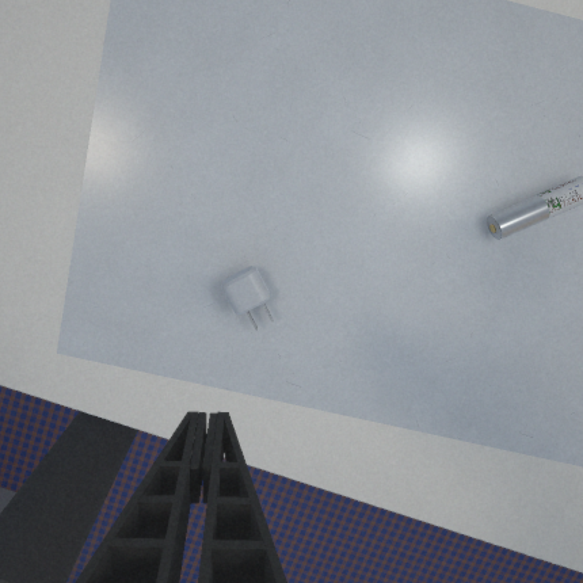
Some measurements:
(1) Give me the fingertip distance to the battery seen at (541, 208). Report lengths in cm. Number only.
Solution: 28.9
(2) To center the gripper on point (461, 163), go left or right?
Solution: right
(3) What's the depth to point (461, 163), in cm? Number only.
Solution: 32.7
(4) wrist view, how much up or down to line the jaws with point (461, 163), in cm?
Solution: up 4.6
